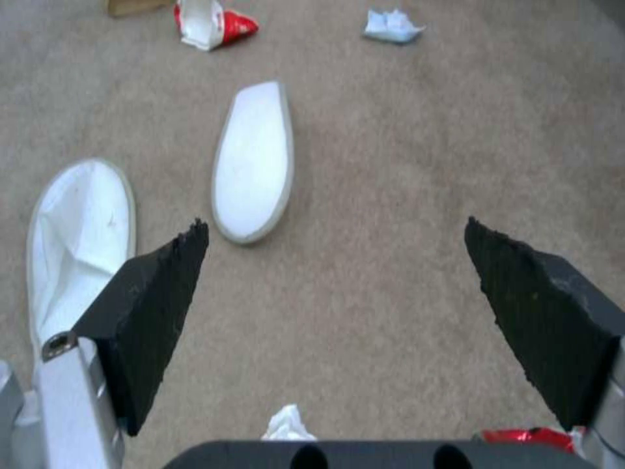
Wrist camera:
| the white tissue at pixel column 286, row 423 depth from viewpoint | 25.4cm. |
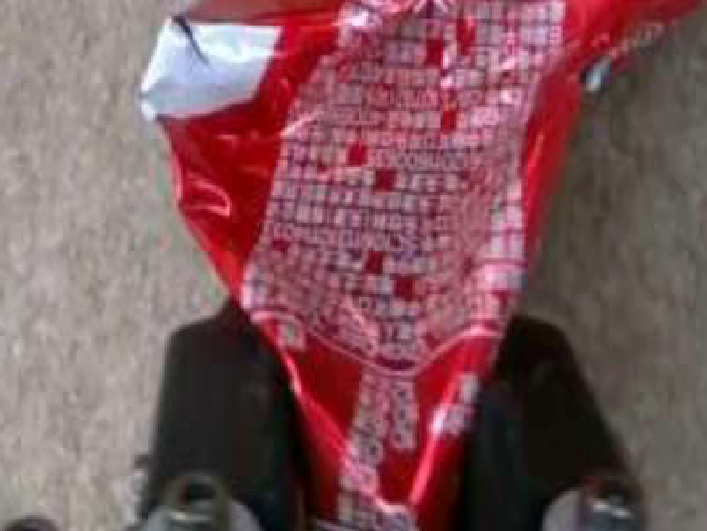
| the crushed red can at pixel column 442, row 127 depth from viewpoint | 10.1cm. |
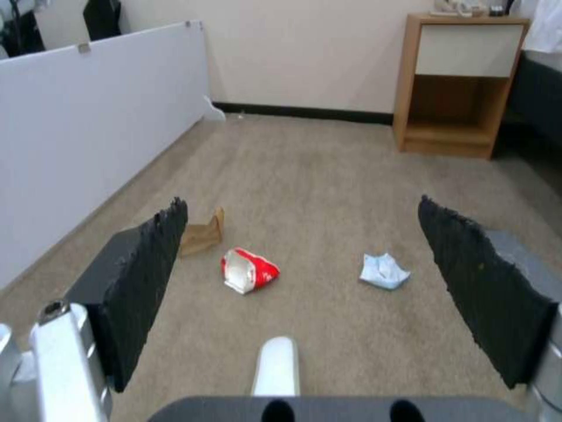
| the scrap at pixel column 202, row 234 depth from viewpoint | 86.0cm. |
